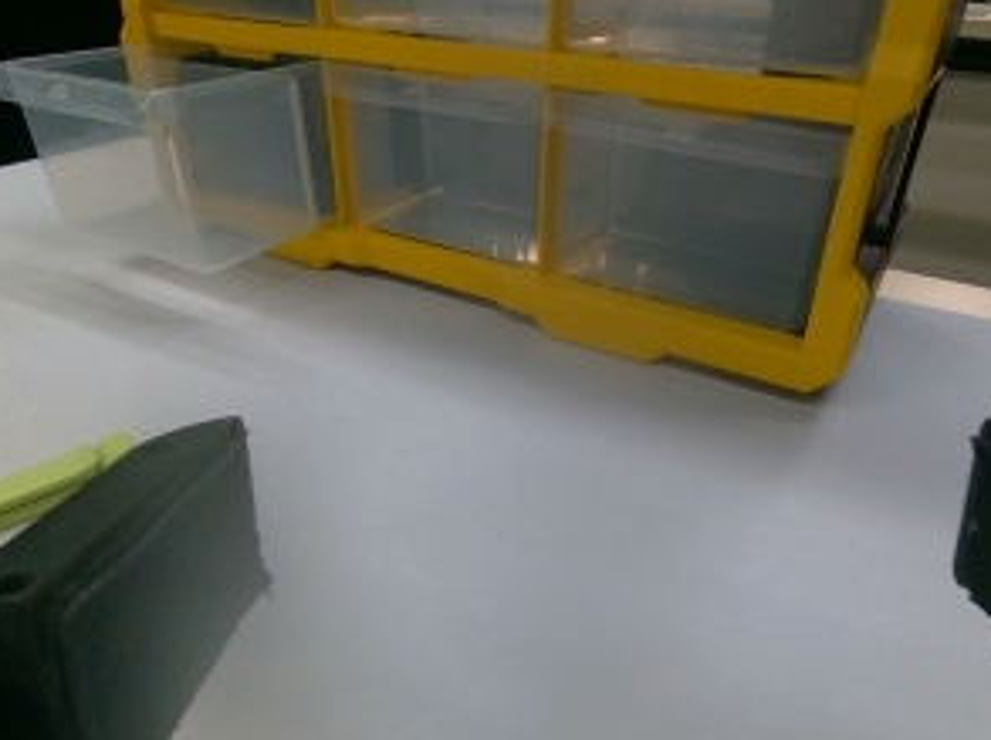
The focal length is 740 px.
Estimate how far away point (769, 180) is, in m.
0.27
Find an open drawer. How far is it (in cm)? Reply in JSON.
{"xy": [160, 150], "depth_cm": 29.8}
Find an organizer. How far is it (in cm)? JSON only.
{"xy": [701, 322], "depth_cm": 30.0}
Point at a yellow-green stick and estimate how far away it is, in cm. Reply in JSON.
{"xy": [8, 498], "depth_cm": 21.8}
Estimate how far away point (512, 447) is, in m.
0.26
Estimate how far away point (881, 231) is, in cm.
30.3
